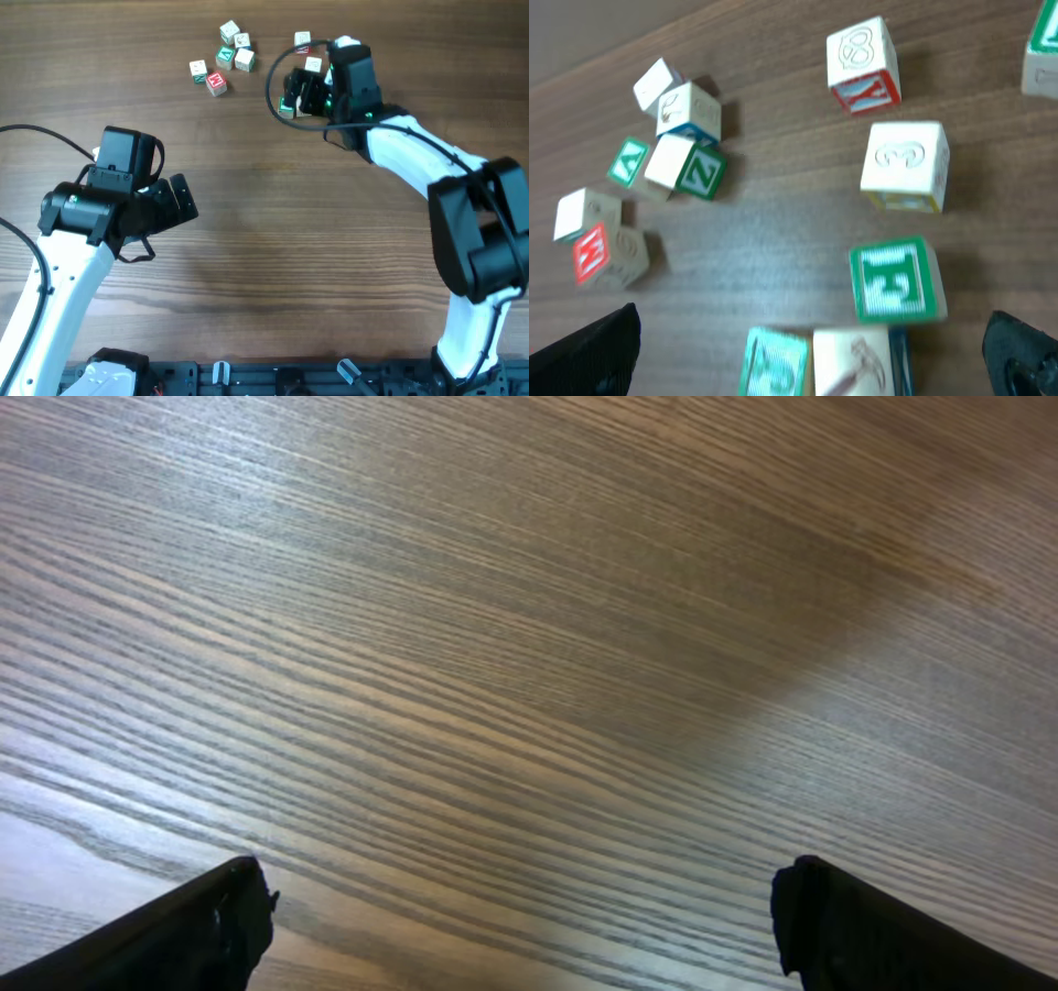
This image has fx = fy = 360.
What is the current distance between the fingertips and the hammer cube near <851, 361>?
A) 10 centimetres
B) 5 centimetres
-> B
